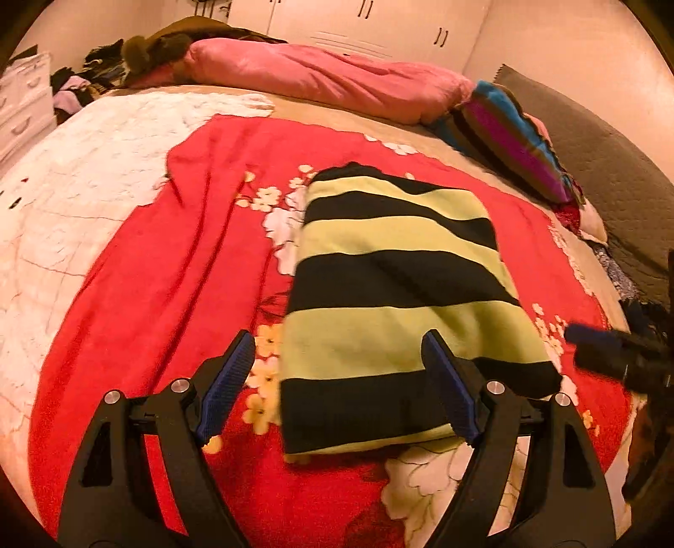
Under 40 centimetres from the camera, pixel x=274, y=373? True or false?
True.
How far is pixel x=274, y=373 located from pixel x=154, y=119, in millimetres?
561 millimetres.
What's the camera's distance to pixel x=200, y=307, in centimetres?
17.5 centimetres.
